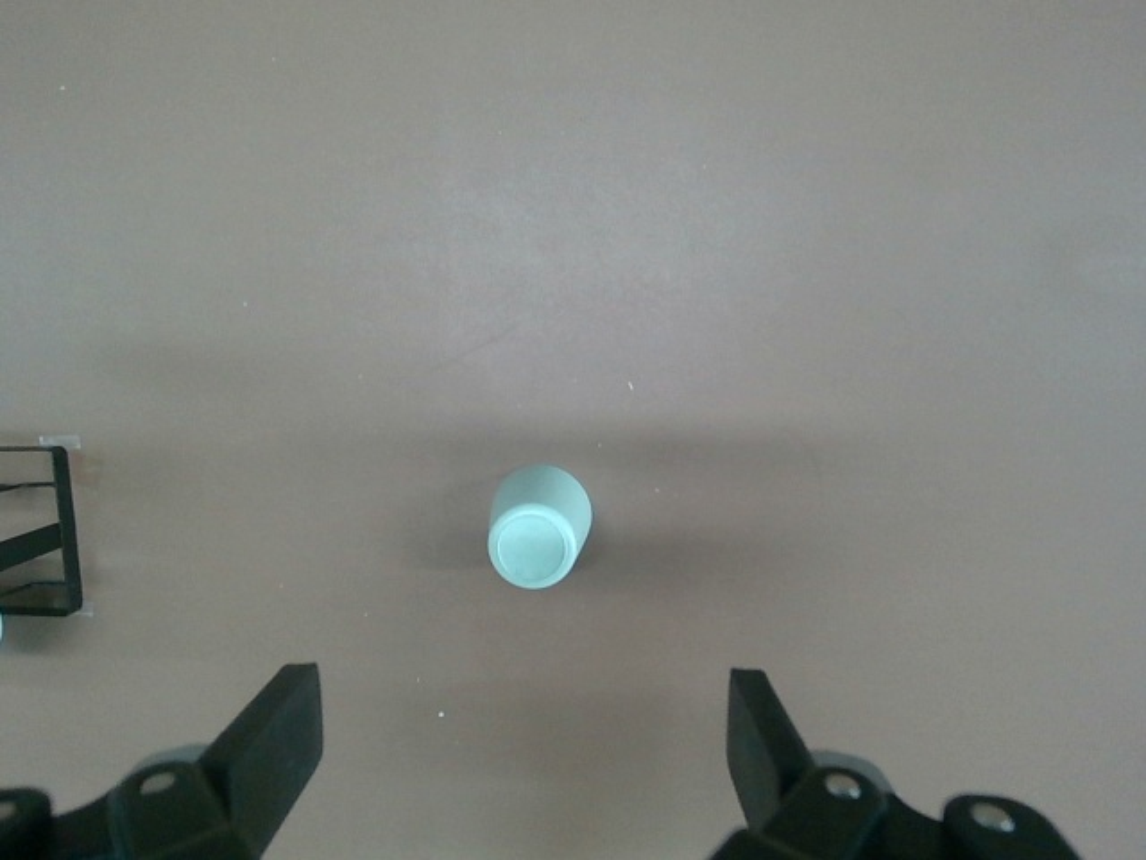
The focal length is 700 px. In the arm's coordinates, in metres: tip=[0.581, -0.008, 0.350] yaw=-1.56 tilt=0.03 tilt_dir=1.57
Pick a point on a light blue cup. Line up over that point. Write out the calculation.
Light blue cup: pixel (543, 511)
Going straight down, the gripper lands at: (572, 458)
Gap right in the image ≈ -0.015 m
Gap up in the image ≈ -0.020 m
Image right, in the arm's axes = (cos(yaw), sin(yaw)) = (cos(-1.56), sin(-1.56)) = (0.011, -1.000)
Image up, in the arm's axes = (-sin(yaw), cos(yaw)) = (1.000, 0.011)
Move = gap right * image right + gap up * image up = -0.015 * (0.011, -1.000) + (-0.020) * (1.000, 0.011) = (-0.020, 0.015) m
New position = tip + move = (0.581, -0.008) + (-0.020, 0.015) = (0.561, 0.007) m
Distance to move = sqrt((-0.020)^2 + 0.015^2) = 0.025 m
Lined up to begin with (within 0.02 m)? 0.025 >= 0.02, so no
